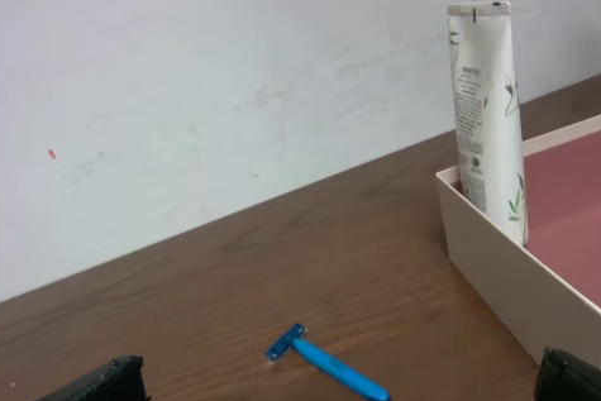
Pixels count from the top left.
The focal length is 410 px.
Operator: State the distance between the gripper fingertips and the tube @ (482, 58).
A. 534mm B. 254mm
Robot: B
Operator: How far off is the blue razor from the fingertips in each gripper direction?
A. 23mm left; 150mm up; 135mm forward B. 23mm right; 150mm down; 135mm forward C. 23mm left; 150mm down; 135mm forward D. 23mm right; 150mm up; 135mm forward
Robot: B
